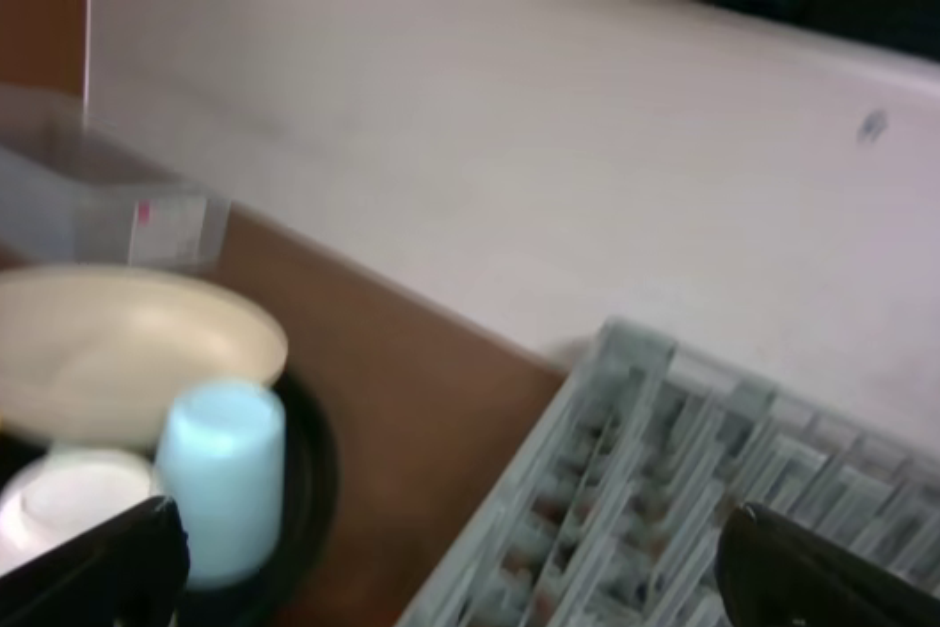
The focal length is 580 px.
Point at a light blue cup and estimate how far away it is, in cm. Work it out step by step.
Pixel: (219, 462)
Edges: (215, 586), (222, 380)
Size in pixels = √((222 − 215)² + (586 − 380)²) = 206 px
Actual size ≈ 10.8 cm
Distance = focal length × actual size ÷ size in pixels = 580 × 10.8 ÷ 206 = 30.4 cm
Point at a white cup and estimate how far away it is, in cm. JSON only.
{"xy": [73, 489], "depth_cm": 22.5}
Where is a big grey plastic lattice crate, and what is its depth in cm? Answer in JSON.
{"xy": [669, 437], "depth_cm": 56.8}
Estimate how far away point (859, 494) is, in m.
0.515
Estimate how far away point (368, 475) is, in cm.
41.4
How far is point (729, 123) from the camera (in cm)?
53.8
